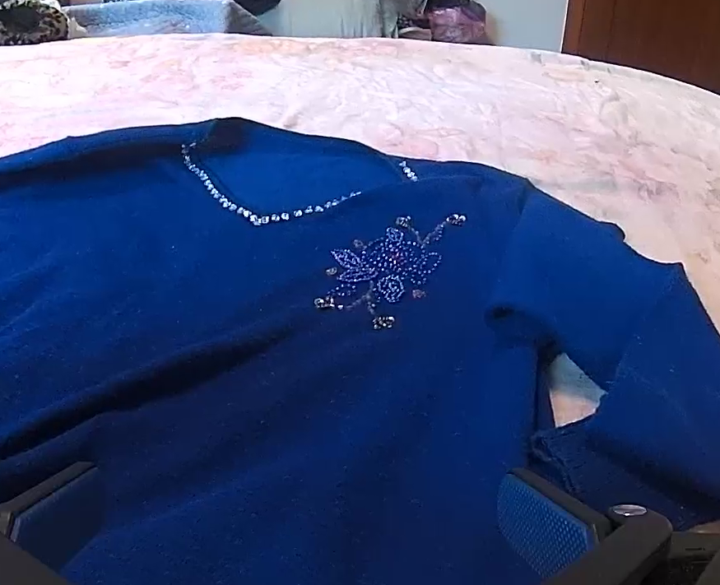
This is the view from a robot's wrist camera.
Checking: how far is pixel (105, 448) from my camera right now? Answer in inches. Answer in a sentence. From the look of it, pixel (105, 448) is 8.7 inches from the camera.
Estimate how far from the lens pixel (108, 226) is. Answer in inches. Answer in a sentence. Looking through the camera, pixel (108, 226) is about 14.6 inches away.
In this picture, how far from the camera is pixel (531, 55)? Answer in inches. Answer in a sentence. The z-distance from the camera to pixel (531, 55) is 29.9 inches.
